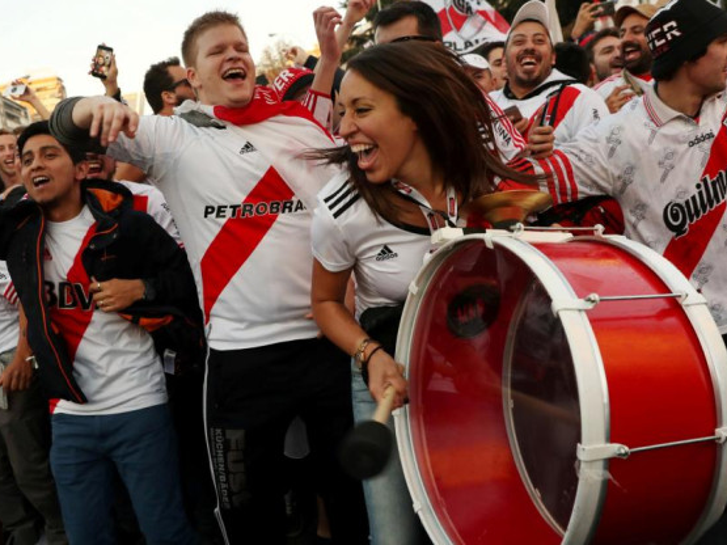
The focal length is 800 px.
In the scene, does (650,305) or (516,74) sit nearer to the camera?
(650,305)

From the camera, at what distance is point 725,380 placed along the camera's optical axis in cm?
183

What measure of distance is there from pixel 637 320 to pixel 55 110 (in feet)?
6.31

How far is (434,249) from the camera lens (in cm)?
240

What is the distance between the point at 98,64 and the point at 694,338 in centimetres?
404

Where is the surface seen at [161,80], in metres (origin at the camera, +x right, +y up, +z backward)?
(-1.43, 1.36, -5.55)

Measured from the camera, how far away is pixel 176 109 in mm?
3171

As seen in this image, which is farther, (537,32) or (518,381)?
(537,32)

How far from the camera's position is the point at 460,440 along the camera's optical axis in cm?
249

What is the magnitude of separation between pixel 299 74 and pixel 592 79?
3.84m

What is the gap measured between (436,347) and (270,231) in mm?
832

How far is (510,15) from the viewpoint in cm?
1763

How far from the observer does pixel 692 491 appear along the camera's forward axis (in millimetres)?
1837

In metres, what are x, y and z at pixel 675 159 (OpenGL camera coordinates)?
(1.13, 0.41, -2.96)

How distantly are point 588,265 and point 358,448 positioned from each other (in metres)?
0.72

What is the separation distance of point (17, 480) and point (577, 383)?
3.45 m

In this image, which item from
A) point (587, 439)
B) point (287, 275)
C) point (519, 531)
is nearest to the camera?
point (587, 439)

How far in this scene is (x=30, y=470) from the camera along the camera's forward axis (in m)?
4.13

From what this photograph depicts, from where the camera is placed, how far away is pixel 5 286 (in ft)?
13.7

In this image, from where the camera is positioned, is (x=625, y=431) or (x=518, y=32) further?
(x=518, y=32)

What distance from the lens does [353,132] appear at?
8.11 feet

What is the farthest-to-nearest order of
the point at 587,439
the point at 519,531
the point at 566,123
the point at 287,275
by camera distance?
the point at 566,123
the point at 287,275
the point at 519,531
the point at 587,439

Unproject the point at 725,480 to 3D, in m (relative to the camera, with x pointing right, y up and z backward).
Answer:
(0.81, -0.47, -1.84)
